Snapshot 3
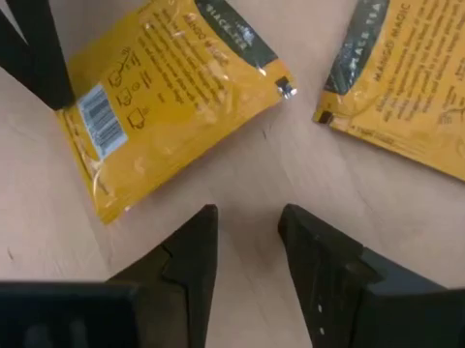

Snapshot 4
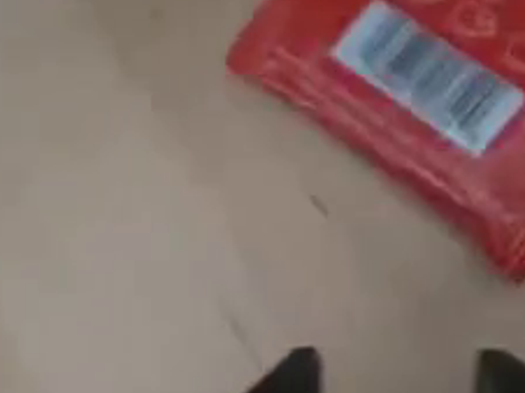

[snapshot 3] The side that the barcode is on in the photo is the left.
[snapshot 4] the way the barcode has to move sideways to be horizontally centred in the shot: left.
